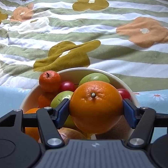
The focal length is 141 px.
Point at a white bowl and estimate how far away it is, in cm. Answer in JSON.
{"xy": [123, 84], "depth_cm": 22.3}
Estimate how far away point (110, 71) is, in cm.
52.1
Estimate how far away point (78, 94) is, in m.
0.127
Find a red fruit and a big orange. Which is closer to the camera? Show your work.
Red fruit: pixel (67, 86), depth: about 23.9 cm
Big orange: pixel (95, 106), depth: about 11.6 cm
Comparison: 11.6 < 23.9
Closer: big orange
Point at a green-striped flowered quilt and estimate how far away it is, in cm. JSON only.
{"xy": [93, 37], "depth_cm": 67.9}
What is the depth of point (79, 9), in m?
0.881
